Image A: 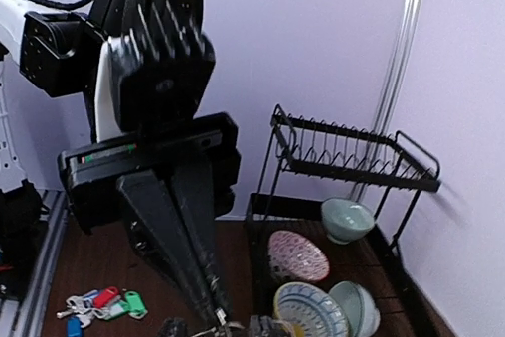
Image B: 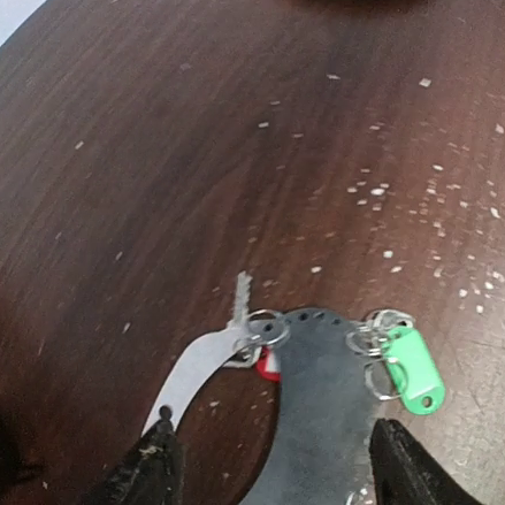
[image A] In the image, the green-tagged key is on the left.
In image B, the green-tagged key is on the right.
